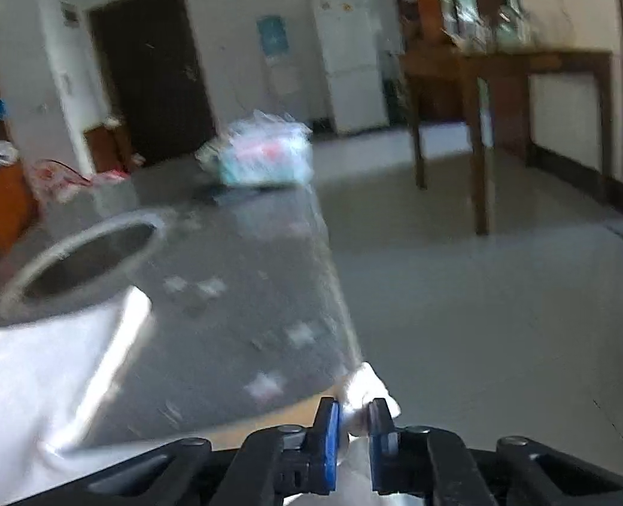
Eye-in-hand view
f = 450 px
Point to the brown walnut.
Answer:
I can't tell, because I don't see any brown walnut.
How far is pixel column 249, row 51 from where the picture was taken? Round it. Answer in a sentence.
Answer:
In camera coordinates, pixel column 249, row 51 has a depth of 4.2 m.
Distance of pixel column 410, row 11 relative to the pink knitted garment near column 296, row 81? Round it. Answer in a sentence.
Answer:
I'd need a view that shows the pink knitted garment, and this one doesn't.
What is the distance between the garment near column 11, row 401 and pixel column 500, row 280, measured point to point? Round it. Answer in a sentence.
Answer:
Taking depth into account, the garment near column 11, row 401 and pixel column 500, row 280 are 1.5 m apart.
